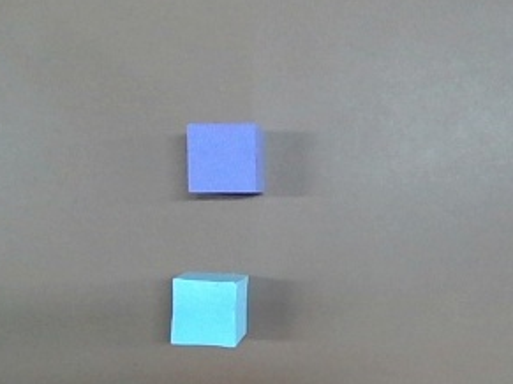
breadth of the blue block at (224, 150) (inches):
2.6
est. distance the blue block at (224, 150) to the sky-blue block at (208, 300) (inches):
5.2
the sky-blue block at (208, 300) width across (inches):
2.6
